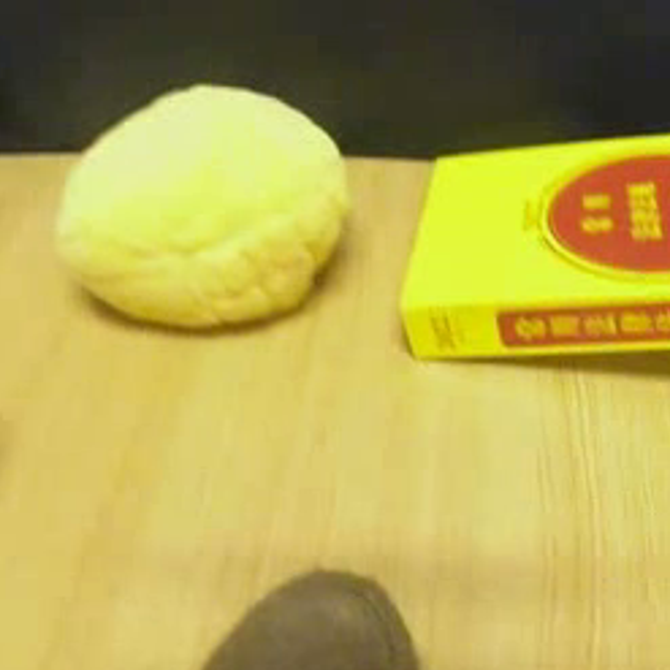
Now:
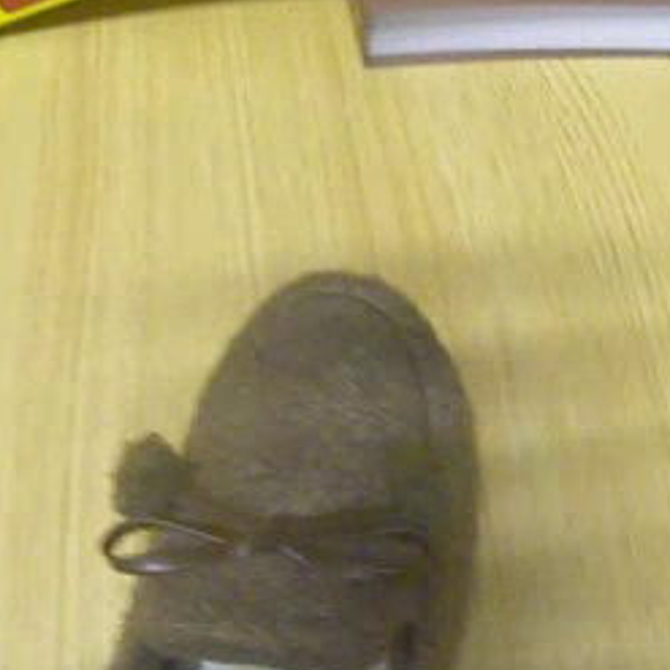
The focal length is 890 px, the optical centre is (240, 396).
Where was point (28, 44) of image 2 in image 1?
[510, 377]
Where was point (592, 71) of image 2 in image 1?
out of view
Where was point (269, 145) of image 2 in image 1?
out of view
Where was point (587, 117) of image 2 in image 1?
out of view
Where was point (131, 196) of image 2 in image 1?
[625, 565]
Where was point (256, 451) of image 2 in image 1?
out of view
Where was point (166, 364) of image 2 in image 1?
out of view
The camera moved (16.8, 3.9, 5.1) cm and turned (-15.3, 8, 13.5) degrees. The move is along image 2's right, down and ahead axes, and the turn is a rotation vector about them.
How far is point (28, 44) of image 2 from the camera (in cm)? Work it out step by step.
Same point in image 1: (510, 377)
Lens distortion: too large to triangulate
Depth by eye ≈ 40.4 cm
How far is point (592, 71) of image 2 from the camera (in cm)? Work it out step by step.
Same point in image 1: out of view, so can't triangulate
Depth by eye ≈ 34.6 cm
